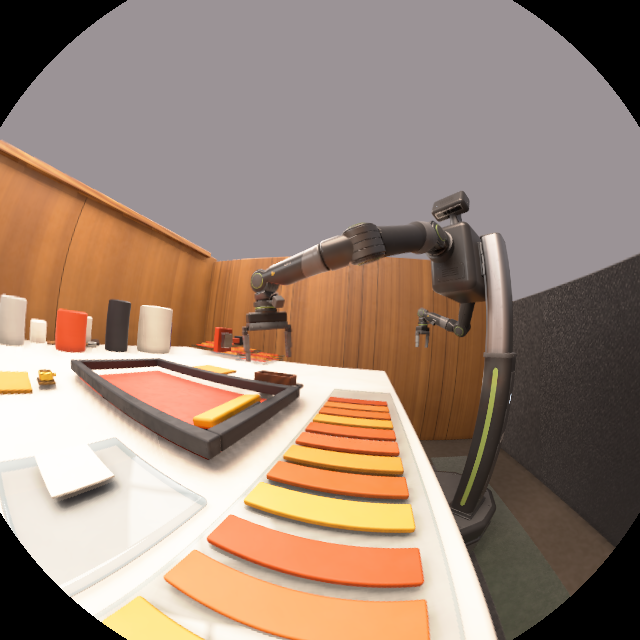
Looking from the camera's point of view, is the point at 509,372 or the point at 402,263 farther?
the point at 402,263

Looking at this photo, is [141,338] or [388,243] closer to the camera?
[388,243]

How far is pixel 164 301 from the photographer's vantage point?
1.854 m

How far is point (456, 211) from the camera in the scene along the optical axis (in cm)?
76.1

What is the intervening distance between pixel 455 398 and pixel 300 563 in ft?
7.362

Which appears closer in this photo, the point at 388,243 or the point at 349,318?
the point at 388,243

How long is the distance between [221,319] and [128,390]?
2.131 metres

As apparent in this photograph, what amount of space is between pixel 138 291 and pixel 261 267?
4.364 feet

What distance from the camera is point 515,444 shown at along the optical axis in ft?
3.876

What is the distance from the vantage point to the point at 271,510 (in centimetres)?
16.8

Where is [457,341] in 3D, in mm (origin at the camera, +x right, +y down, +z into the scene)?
(1316, 206, 1871)

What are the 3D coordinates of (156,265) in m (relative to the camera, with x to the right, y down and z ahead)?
(-1.554, -0.518, 1.703)

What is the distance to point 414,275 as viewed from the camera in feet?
6.641

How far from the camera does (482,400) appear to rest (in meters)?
0.603

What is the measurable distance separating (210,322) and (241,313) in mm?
461

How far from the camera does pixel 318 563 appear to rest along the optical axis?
10.1cm

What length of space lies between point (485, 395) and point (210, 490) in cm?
80.7

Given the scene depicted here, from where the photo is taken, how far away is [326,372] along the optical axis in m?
1.289

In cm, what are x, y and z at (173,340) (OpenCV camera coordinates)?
(-152.7, 21.4, 199.8)

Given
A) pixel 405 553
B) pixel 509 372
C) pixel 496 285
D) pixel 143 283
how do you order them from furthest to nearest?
pixel 143 283 > pixel 496 285 > pixel 509 372 > pixel 405 553

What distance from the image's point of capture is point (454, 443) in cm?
168.4

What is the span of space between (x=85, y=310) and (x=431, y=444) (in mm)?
3151

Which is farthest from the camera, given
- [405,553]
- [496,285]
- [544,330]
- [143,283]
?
[143,283]
